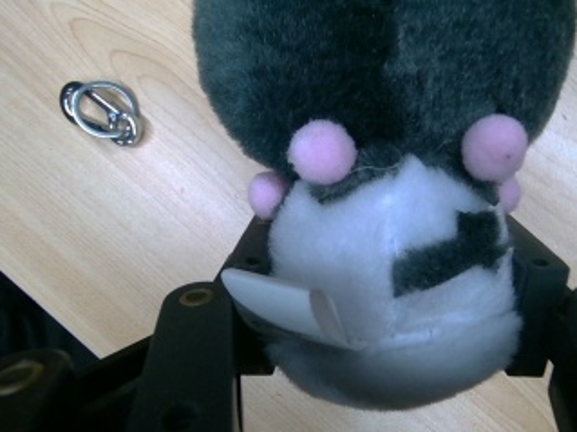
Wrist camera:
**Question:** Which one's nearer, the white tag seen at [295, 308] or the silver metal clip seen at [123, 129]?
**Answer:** the white tag

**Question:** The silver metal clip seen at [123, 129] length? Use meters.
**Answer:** about 0.047 meters

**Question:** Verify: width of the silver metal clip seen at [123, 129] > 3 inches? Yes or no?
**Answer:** no

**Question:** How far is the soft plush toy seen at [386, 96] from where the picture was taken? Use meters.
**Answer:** about 0.065 meters

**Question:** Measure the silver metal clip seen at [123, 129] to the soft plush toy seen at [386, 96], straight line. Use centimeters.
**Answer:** about 19.2 centimeters

